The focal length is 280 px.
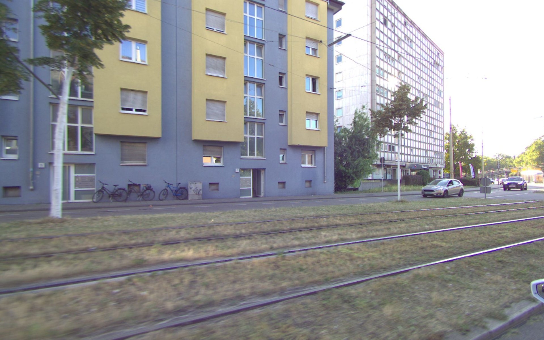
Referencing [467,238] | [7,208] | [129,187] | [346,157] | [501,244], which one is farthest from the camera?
[346,157]

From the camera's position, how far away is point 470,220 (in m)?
8.29

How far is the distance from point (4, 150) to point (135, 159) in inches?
226

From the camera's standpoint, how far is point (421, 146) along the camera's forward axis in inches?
2360

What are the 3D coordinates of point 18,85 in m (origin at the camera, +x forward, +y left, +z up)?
(7.43, 6.81, 2.23)

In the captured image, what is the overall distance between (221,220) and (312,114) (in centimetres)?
1557

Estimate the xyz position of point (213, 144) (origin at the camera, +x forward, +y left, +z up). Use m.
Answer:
(18.47, 4.03, 1.77)

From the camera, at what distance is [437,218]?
350 inches

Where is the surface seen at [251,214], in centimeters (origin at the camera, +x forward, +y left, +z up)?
(964, 79, -140)

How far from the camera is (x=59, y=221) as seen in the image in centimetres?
756

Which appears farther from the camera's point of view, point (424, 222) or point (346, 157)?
point (346, 157)

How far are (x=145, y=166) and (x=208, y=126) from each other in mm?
4390

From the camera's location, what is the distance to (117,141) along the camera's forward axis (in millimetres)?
15752

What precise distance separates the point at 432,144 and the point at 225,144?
2439 inches

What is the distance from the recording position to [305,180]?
22.5m

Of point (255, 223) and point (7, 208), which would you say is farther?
point (7, 208)

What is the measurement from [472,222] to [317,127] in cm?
1508

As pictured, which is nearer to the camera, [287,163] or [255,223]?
[255,223]

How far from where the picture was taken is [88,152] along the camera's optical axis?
50.0 ft

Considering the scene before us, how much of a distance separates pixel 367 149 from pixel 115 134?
21.0 metres

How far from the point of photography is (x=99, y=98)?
14.8m

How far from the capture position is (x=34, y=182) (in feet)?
45.7

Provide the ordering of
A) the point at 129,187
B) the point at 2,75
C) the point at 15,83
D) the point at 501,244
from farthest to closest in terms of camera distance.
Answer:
the point at 129,187
the point at 15,83
the point at 2,75
the point at 501,244
